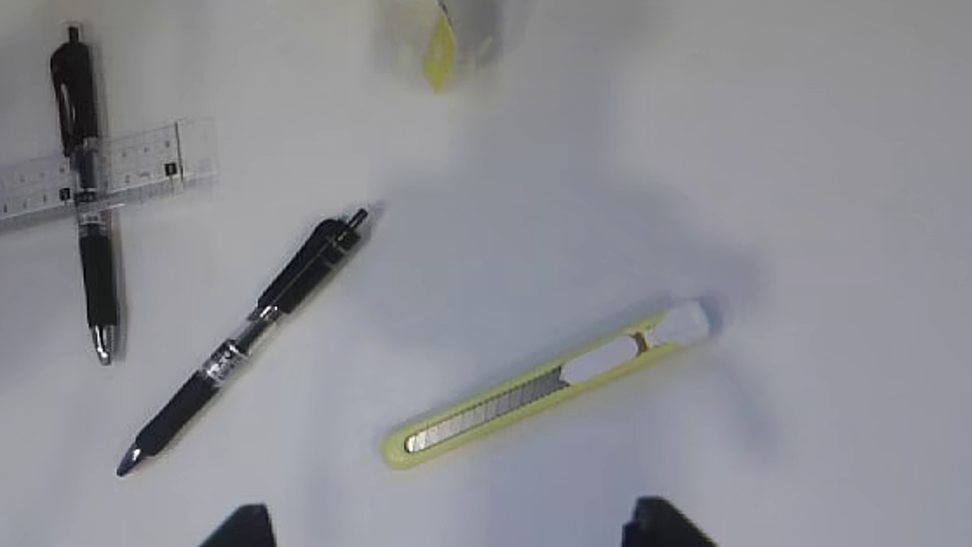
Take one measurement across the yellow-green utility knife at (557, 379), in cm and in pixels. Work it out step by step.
Actual size: about 12.8 cm
Edges: (383, 456), (706, 315)
Size in pixels = sqrt((706 - 383)^2 + (456 - 315)^2) = 352 px
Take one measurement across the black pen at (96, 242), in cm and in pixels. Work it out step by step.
Actual size: about 13.7 cm
Edges: (68, 41), (113, 357)
Size in pixels = sqrt((113 - 68)^2 + (357 - 41)^2) = 319 px
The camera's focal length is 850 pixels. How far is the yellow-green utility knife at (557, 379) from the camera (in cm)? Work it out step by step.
Depth = focal length * actual size / size in pixels = 850 * 12.8 / 352 = 30.9 cm
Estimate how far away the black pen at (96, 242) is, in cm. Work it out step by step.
Depth = focal length * actual size / size in pixels = 850 * 13.7 / 319 = 36.5 cm
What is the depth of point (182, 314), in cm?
35.6
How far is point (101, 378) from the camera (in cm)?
36.4
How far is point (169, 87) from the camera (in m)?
0.366
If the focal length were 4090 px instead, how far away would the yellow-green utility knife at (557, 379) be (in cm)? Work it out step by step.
Depth = focal length * actual size / size in pixels = 4090 * 12.8 / 352 = 148.7 cm
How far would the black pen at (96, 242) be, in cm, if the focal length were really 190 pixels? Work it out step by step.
Depth = focal length * actual size / size in pixels = 190 * 13.7 / 319 = 8.2 cm
